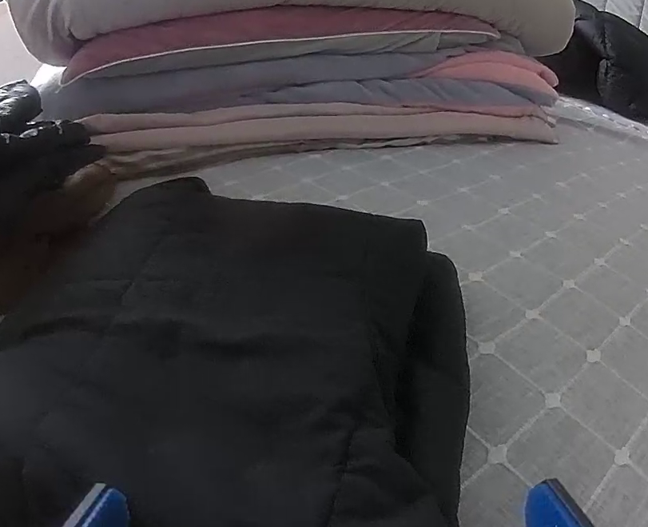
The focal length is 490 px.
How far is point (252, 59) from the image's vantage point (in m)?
0.791

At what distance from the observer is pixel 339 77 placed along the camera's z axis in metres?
0.830

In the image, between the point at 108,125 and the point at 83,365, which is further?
the point at 108,125

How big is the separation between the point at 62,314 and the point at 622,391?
0.479 meters

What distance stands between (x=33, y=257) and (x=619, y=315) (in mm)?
666

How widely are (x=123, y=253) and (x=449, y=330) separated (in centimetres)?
27.0

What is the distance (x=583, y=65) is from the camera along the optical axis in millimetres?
1241

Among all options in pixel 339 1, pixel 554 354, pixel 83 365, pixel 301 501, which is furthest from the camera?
pixel 339 1

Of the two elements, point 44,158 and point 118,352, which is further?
point 44,158

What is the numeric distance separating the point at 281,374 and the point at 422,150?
26.64 inches

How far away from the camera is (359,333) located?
292 millimetres

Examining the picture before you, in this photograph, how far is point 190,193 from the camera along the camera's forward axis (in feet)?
1.658

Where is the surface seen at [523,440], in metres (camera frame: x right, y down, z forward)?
(0.158, 0.135, 0.348)

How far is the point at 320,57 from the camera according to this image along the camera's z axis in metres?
0.806

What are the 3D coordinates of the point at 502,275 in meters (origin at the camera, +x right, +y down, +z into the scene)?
(0.202, 0.010, 0.538)

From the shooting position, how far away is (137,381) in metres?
0.262

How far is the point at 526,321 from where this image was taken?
18.49 inches

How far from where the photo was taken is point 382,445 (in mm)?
221

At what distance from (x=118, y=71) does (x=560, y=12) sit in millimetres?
881

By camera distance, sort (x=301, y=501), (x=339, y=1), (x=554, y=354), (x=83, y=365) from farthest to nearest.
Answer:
(x=339, y=1) → (x=554, y=354) → (x=83, y=365) → (x=301, y=501)

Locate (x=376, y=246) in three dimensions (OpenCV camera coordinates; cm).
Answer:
(4.1, -1.3, 38.9)

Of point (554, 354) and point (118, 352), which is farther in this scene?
point (554, 354)

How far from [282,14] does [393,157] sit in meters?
0.312
